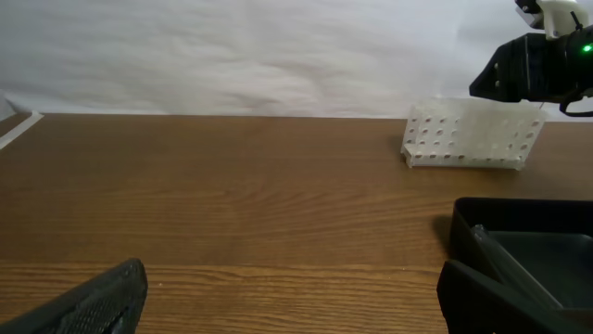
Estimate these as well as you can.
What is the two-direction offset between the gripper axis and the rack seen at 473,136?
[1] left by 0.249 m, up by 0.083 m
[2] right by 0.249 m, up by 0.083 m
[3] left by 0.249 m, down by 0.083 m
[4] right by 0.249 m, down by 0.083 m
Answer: [4]
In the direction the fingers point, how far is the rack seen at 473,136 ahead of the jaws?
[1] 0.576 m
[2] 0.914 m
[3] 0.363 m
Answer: [3]
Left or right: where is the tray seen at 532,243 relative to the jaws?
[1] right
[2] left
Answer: [1]
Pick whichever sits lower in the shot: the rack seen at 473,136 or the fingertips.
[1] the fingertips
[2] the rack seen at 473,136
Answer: [1]
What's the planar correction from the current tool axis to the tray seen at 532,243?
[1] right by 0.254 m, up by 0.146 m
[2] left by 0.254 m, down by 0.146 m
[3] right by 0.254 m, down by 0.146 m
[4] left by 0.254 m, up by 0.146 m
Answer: [3]
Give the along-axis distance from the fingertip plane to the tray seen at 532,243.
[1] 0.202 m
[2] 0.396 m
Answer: [1]
